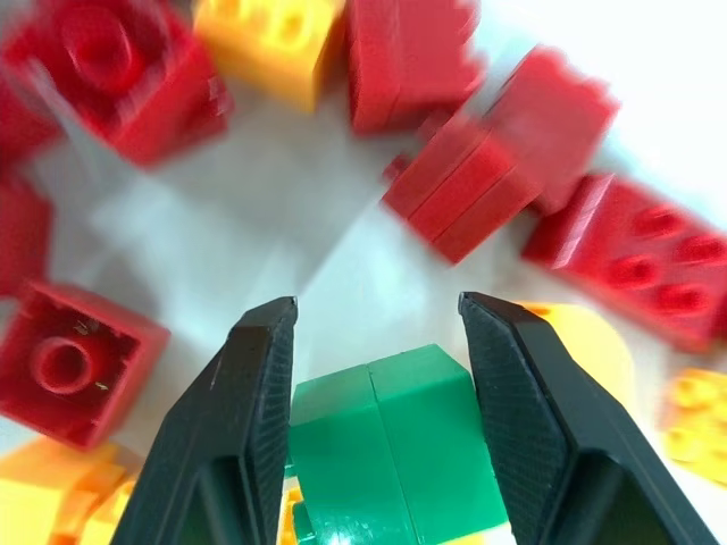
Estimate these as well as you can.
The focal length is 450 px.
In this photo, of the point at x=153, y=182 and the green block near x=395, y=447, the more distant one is the point at x=153, y=182.
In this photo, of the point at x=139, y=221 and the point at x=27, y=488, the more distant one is the point at x=139, y=221.
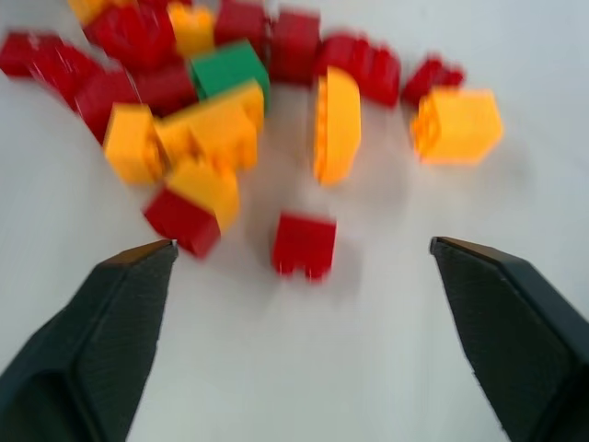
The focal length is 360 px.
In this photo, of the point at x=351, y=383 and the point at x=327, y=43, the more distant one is the point at x=327, y=43.
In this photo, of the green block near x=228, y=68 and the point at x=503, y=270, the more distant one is the green block near x=228, y=68.
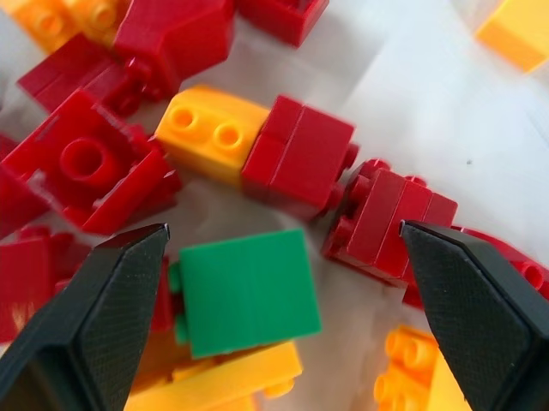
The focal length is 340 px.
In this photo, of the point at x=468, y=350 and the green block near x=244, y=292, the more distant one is the green block near x=244, y=292.
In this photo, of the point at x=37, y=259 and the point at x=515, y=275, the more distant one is the point at x=37, y=259.
